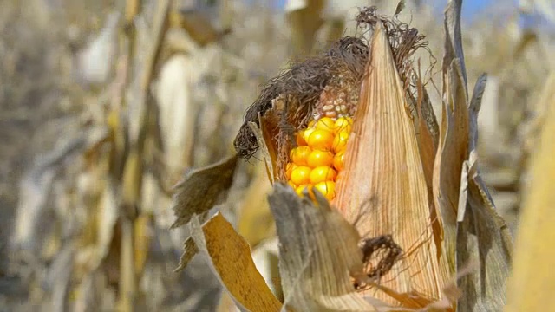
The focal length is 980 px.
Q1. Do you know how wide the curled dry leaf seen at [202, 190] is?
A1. 0.8 inches

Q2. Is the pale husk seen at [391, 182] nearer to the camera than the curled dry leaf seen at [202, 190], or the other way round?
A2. the pale husk

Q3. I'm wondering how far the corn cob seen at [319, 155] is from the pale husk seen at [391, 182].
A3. 1.3 inches

